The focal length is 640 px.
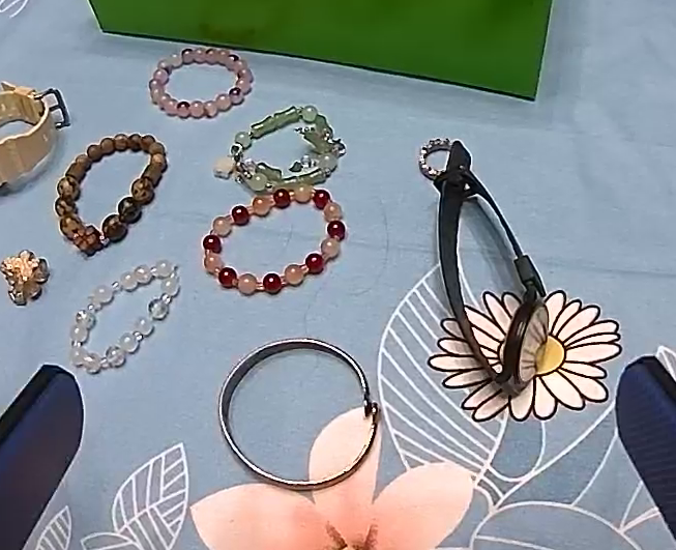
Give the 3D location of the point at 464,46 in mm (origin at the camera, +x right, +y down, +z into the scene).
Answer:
(62, -110, 291)

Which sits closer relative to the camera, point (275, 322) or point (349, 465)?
point (349, 465)

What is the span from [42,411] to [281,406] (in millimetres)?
154

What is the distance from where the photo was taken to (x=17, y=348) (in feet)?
0.877

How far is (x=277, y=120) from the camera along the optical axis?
31.2cm

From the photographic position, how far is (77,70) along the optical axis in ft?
1.167

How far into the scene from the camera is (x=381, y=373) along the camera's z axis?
249 millimetres

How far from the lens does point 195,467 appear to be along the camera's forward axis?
0.237m

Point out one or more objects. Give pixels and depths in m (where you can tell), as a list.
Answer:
- cream watch [1, 137]
- black strap watch [483, 277]: 0.265 m
- empty green box [321, 7]: 0.299 m
- small brooch [24, 277]: 0.272 m
- metal bangle [298, 426]

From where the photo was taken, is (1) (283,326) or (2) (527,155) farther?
(2) (527,155)

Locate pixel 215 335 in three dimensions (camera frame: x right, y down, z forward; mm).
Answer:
(-51, 26, 263)

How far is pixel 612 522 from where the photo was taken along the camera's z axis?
20.8 centimetres

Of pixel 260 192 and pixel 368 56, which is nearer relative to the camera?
pixel 260 192

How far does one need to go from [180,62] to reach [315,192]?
0.422 feet

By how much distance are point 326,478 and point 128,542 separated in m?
0.081

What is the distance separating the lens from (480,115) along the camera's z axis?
12.05 inches

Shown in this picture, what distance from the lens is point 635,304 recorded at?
0.820 ft

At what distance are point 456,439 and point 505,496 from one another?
1.15 inches
